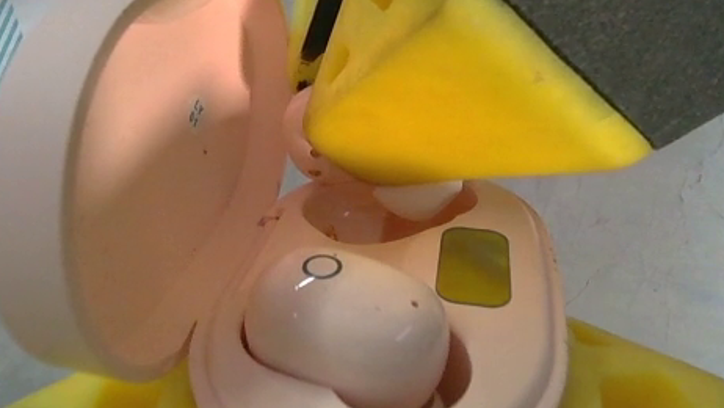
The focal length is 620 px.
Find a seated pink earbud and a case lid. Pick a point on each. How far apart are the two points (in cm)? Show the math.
Seated pink earbud: pixel (339, 320), depth ≈ 5.6 cm
Case lid: pixel (133, 156), depth ≈ 6.4 cm
Gap in the image plane ≈ 2.6 cm
Depth gap = 6.4 − 5.6 = 0.8 cm
Distance = √(gap in the image plane² + depth gap²) = √(2.6² + 0.8²) = 2.7 cm
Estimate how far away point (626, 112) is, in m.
0.062
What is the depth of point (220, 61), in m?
0.082
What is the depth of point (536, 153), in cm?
6.8
